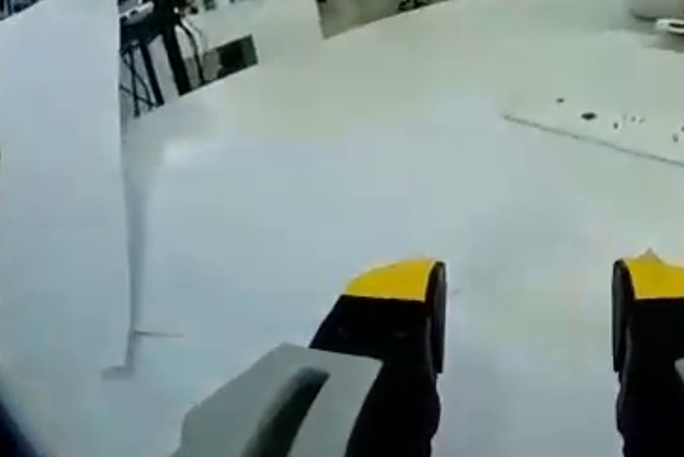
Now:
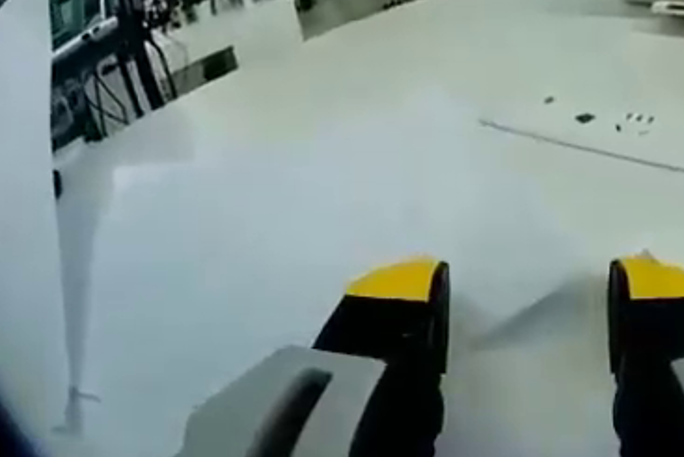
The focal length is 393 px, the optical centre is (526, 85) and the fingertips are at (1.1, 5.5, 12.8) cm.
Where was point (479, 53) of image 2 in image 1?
[497, 58]
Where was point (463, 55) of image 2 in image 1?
[482, 59]
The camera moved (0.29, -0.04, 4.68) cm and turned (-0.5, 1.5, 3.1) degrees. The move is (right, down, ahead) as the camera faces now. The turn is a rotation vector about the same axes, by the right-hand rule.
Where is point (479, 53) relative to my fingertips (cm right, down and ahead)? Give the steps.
Match in image 1: (497, 58)
Lens distortion: small
Corrected for the turn = (497, 58) rotated by (0.5, -1.5, -3.1) degrees = (485, 56)
Shift in x = 485 − 479 = 6 px, too small to triangulate
Estimated depth ≈ 37.0 cm
Right of the camera = (x − centre x) × depth / focal length = (479 − 526) × 37.0 / 393 = -4.4 cm
Down from the camera = (y − centre y) × depth / focal length = (53 − 85) × 37.0 / 393 = -3.0 cm
From the fingertips = (right, down, depth) − fingertips = (-4.4, -3.0, 37.0) − (1.1, 5.5, 12.8) = (-5.5, -8.5, 24.2) cm
Between the fingers? no
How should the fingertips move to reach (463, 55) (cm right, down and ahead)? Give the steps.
Match in image 1: (482, 59)
Lens distortion: small
Corrected for the turn = (482, 59) rotated by (0.5, -1.5, -3.1) degrees = (470, 58)
Shift in x = 470 − 463 = 7 px, too small to triangulate
Estimated depth ≈ 37.1 cm
Right of the camera ≈ -6.1 cm
Down from the camera ≈ -2.9 cm
From the fingertips = (right, down, depth) − fingertips = (-6.1, -2.9, 37.1) − (1.1, 5.5, 12.8) = (-7.2, -8.4, 24.3) cm
Between the fingers? no
